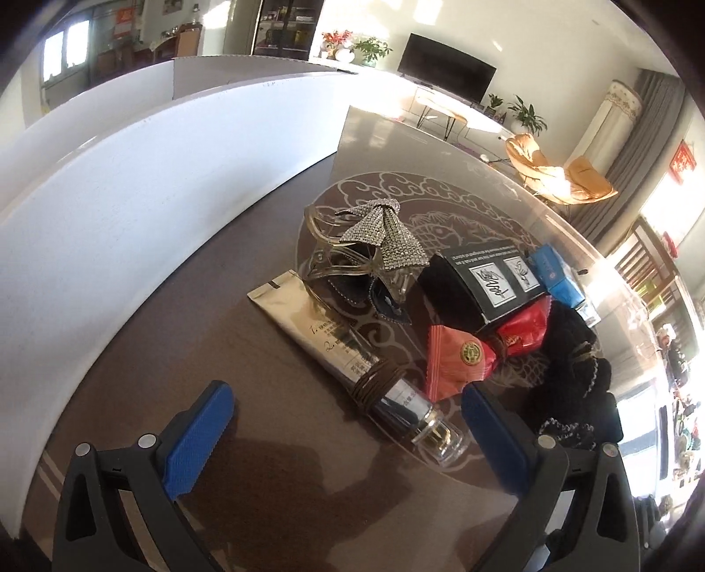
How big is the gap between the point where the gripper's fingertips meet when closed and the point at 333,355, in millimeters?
11

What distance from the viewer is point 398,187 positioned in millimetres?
252

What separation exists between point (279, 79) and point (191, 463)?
203 millimetres

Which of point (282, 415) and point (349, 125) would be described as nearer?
point (282, 415)

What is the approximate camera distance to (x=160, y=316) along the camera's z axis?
0.124m

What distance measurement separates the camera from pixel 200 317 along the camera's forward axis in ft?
0.428

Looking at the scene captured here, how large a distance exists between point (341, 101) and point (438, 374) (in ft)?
0.833

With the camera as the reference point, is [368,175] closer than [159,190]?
No

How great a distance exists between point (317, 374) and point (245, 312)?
2.01 inches

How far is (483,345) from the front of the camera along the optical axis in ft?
0.459

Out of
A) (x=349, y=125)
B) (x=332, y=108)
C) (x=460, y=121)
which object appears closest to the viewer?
(x=332, y=108)

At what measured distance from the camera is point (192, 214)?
134 mm

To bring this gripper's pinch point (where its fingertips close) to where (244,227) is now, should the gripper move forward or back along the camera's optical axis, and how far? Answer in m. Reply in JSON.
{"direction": "forward", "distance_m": 0.043}

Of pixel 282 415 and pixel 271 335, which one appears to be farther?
pixel 271 335

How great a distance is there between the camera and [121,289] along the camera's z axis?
0.105 meters

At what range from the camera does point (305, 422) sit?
11.6 centimetres

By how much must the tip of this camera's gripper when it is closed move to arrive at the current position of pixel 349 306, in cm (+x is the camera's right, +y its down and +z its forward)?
(0.2, -3.4, 2.5)

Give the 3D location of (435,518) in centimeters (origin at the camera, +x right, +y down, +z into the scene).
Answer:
(4.5, 10.7, 9.8)

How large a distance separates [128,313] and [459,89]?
293.8 cm

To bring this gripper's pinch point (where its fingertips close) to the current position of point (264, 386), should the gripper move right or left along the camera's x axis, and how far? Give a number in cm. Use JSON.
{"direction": "left", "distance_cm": 3.8}

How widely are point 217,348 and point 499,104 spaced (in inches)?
116.37

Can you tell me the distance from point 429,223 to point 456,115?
244.4 cm

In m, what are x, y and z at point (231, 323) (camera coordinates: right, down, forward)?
(-0.060, 0.010, 0.134)

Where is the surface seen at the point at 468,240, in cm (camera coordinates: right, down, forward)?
(11.5, -6.1, 23.1)

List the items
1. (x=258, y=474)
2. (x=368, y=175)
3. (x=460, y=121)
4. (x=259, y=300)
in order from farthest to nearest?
(x=460, y=121), (x=368, y=175), (x=259, y=300), (x=258, y=474)

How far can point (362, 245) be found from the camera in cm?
13.5

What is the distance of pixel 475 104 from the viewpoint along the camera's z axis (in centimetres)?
185.2
